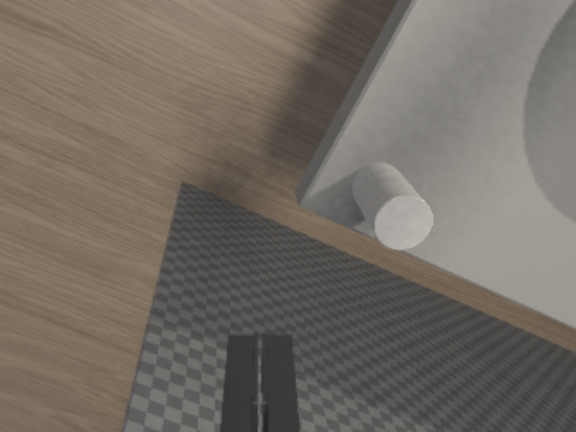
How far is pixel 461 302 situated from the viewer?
145.0cm

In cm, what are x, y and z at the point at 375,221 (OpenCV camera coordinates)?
(4.5, 0.3, 29.8)

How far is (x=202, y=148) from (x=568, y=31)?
0.970m

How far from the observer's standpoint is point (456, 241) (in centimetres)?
37.1

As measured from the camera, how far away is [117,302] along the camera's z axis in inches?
53.55

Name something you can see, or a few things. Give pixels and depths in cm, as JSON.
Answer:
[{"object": "cylinder", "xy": [391, 207], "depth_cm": 29.5}]

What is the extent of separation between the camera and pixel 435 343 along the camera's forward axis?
3.756ft

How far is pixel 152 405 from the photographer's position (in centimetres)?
61.3

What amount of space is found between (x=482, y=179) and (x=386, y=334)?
0.753m

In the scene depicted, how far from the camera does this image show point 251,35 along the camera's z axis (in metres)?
1.149

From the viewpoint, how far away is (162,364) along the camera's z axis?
68.1 centimetres

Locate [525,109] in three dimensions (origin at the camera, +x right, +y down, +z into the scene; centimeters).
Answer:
(13.8, -6.3, 34.1)

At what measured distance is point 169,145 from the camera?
48.09 inches

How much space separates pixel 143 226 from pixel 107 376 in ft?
1.437
